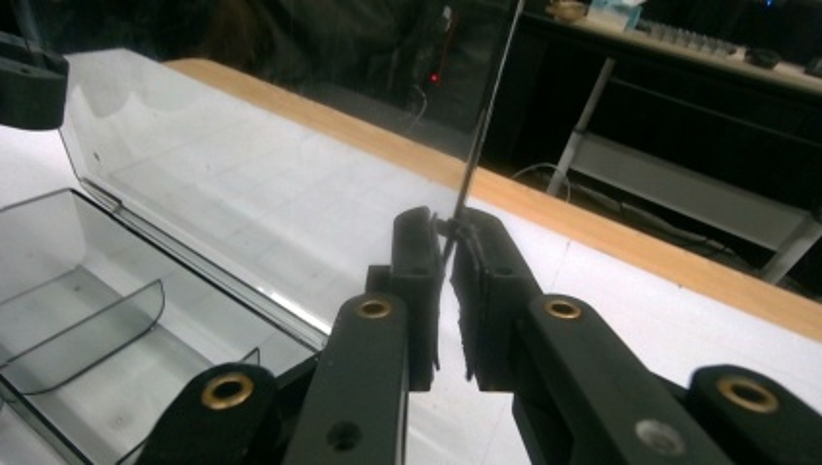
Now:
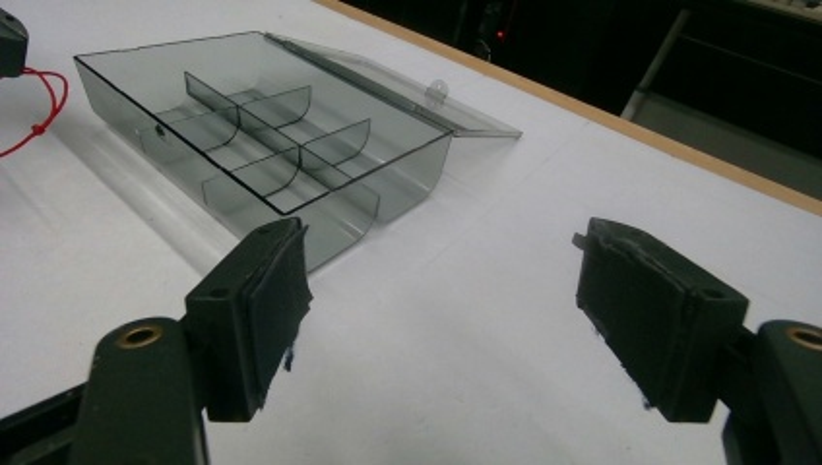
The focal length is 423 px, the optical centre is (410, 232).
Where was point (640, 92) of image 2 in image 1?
[578, 133]
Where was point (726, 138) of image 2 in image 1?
[662, 175]
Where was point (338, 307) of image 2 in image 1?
out of view
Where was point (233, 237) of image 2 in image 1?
out of view
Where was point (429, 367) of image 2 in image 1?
out of view
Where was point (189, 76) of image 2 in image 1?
out of view
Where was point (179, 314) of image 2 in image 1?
out of view
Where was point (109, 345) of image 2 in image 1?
on the gripper
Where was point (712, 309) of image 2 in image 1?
on the gripper
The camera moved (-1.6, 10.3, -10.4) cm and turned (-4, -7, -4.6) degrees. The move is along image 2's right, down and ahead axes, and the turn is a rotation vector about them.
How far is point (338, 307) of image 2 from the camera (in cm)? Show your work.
Same point in image 1: out of view, so can't triangulate
Depth ≈ 19.2 cm
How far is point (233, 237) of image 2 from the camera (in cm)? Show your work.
Same point in image 1: out of view, so can't triangulate
Depth ≈ 21.3 cm
